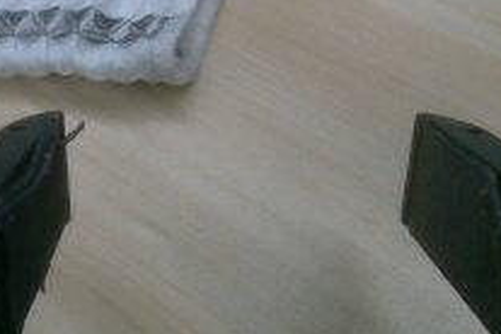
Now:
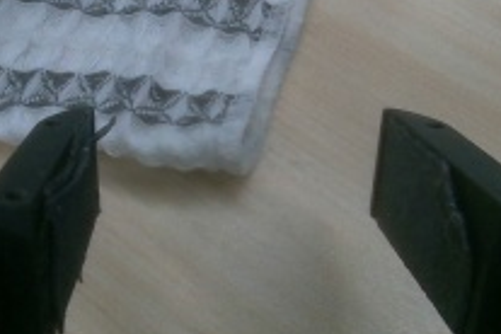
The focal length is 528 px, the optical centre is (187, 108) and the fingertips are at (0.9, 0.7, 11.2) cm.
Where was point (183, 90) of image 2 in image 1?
[125, 18]
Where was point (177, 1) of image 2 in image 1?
out of view
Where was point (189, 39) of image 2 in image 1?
out of view
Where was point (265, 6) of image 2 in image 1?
out of view
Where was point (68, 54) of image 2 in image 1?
out of view
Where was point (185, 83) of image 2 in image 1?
[127, 12]
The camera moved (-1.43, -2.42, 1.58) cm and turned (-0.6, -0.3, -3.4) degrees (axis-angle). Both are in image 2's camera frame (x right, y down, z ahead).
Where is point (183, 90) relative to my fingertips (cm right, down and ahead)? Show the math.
In image 1: (125, 18)
Lens distortion: small
Corrected for the turn = (125, 18) rotated by (0.6, 0.3, 3.4) degrees = (133, 9)
Shift in y = 9 - 90 = -81 px
Pixels from centre = 9 - 108 = -99 px
Depth = (focal length * move down - pixels from centre * move ahead) / shift = (528 * (-2.42) - (-99) * 1.58) / (-81) = (-1277.76 - (-156.42)) / (-81) = -1121.34 / (-81) = 13.8 cm
Right of the camera = (x - centre x) * depth / focal length = (183 - 187) * 13.8 / 528 = -0.1 cm
Down from the camera = (y - centre y) * depth / focal length = (90 - 108) * 13.8 / 528 = -0.5 cm
Offset = (right, down, depth) - fingertips = (-0.1, -0.5, 13.8) - (0.9, 0.7, 11.2) = (-1.0, -1.2, 2.6) cm
Is that point where the fingertips would close? no
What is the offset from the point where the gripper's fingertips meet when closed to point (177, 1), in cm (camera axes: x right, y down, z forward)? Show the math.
In image 1: out of view, so can't triangulate
Estimated depth ≈ 15.4 cm
Right of the camera = (x - centre x) * depth / focal length = (177 - 187) * 15.4 / 528 = -0.3 cm
Down from the camera = (y - centre y) * depth / focal length = (1 - 108) * 15.4 / 528 = -3.1 cm
Offset = (right, down, depth) - fingertips = (-0.3, -3.1, 15.4) - (0.9, 0.7, 11.2) = (-1.2, -3.8, 4.2) cm
Is that point where the fingertips would close? no
